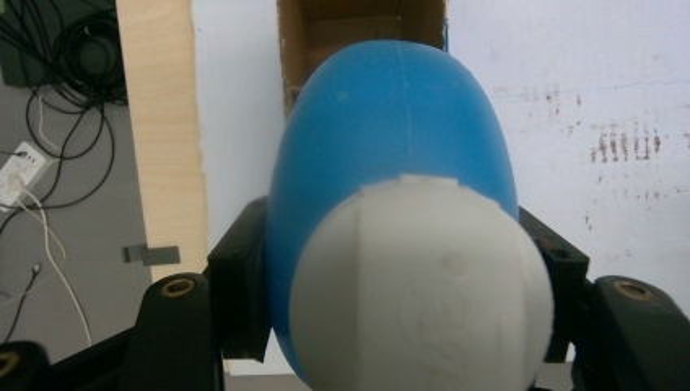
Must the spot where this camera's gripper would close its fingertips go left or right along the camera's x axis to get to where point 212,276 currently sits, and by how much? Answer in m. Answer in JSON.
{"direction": "left", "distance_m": 0.038}

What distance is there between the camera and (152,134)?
0.39m

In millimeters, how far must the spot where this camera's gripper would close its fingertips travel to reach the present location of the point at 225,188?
296

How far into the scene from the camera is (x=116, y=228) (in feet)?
3.26

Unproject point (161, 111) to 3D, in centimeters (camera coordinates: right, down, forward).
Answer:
(-19.8, -9.1, 38.2)

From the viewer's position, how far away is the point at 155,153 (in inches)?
15.27

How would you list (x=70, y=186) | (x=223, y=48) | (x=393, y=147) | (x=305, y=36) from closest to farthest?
(x=393, y=147), (x=305, y=36), (x=223, y=48), (x=70, y=186)

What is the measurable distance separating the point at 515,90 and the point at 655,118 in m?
0.15

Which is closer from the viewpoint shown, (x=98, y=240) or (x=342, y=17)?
(x=342, y=17)

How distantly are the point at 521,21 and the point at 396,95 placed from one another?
1.222 ft

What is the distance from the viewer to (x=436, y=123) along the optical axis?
0.07 m

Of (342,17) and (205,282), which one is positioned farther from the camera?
(342,17)

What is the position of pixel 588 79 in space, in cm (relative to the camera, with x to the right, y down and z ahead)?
(25.4, -12.1, 36.2)

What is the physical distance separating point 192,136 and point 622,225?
47.7 cm

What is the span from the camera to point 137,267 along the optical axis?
1.00m

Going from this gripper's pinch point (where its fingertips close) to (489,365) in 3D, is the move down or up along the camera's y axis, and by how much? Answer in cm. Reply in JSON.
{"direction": "down", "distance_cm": 1.7}

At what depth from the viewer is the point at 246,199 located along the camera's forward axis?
37.5cm

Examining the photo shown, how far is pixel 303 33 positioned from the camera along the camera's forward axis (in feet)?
1.04

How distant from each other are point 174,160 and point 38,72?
0.89m

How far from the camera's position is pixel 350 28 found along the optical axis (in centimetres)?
35.4

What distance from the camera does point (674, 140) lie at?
0.37 metres

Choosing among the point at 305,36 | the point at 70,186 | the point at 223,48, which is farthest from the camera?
the point at 70,186

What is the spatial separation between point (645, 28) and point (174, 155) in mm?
509

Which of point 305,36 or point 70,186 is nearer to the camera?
point 305,36

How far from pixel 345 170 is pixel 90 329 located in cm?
127.9

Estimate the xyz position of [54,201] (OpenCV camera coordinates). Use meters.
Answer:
(-0.821, 0.016, 0.992)

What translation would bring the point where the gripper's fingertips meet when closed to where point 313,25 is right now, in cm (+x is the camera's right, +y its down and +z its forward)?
(-4.1, -17.7, 23.9)
